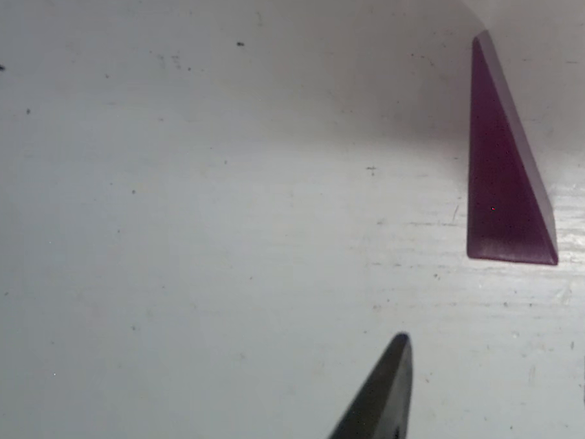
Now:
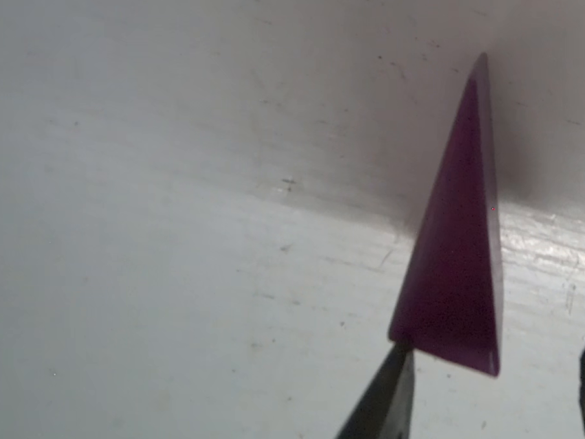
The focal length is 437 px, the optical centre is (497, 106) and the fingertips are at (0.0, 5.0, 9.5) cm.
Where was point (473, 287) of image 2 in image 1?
[518, 196]
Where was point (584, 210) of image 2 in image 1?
out of view
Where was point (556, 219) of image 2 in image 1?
[582, 147]
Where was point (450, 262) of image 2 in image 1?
[495, 180]
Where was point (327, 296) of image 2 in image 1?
[419, 254]
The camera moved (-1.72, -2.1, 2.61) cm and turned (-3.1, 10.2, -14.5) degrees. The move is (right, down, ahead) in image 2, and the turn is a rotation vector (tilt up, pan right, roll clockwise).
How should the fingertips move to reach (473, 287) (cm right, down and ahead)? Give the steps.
In image 1: (518, 196)
Lens distortion: small
Without the rotation = (518, 196) rotated by (3.1, -10.2, 14.5) degrees = (420, 165)
Disparity in y = 165 − 287 = -122 px
Pixels from centre = 165 − 106 = 59 px
Depth = (focal length × move down − pixels from centre × move ahead) / disparity = (437 × (-2.1) − 59 × 2.61) / (-122) = (-917.7 − 153.99) / (-122) = -1071.69 / (-122) = 8.8 cm
Right of the camera ≈ -0.5 cm
Down from the camera ≈ 3.4 cm
From the fingertips = (right, down, depth) − fingertips = (-0.5, 3.4, 8.8) − (0.0, 5.0, 9.5) = (-0.5, -1.6, -0.7) cm
Between the fingers? no
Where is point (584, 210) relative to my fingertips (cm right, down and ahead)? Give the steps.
In image 1: out of view, so can't triangulate
Depth by eye ≈ 12.0 cm
Right of the camera ≈ 2.4 cm
Down from the camera ≈ 2.7 cm
From the fingertips = (right, down, depth) − fingertips = (2.4, 2.7, 12.0) − (0.0, 5.0, 9.5) = (2.4, -2.3, 2.5) cm
Between the fingers? no
